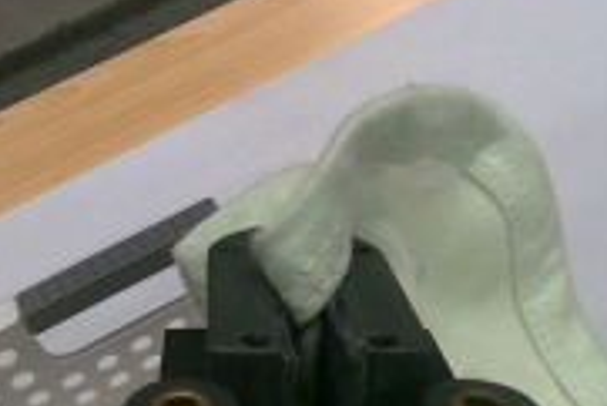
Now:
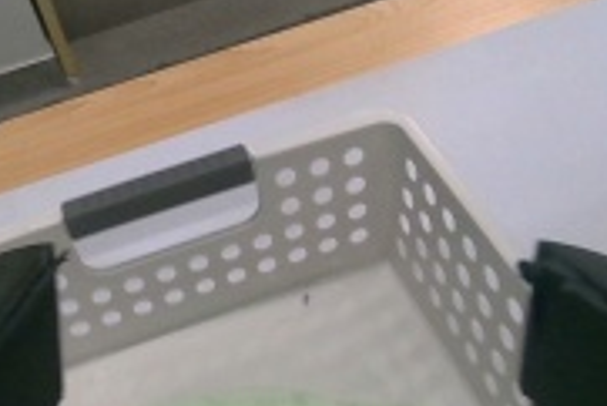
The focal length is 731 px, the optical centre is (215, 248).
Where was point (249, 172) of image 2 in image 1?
hidden
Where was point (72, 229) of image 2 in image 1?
[32, 325]
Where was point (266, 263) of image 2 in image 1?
hidden
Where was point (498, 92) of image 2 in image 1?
[453, 69]
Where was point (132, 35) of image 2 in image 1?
out of view
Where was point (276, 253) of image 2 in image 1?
hidden
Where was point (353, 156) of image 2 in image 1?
hidden
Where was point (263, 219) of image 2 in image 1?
hidden
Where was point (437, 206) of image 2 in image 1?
hidden
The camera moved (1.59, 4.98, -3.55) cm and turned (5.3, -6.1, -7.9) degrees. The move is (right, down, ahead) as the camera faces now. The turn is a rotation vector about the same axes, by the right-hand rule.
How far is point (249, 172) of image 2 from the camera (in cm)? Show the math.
In image 1: hidden, so can't triangulate
Estimated depth: about 29.4 cm
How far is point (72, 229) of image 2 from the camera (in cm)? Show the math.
In image 1: (32, 325)
Lens distortion: small
Without the rotation = (32, 325) rotated by (-5.3, 6.1, 7.9) degrees = (98, 371)
Shift in y = 371 - 229 = 142 px
Pixels from centre = 371 - 248 = 123 px
Depth = (focal length * move down - pixels from centre * move ahead) / shift = (731 * 4.98 - 123 * (-3.55)) / 142 = (3640.38 - (-436.65)) / 142 = 4077.03 / 142 = 28.7 cm
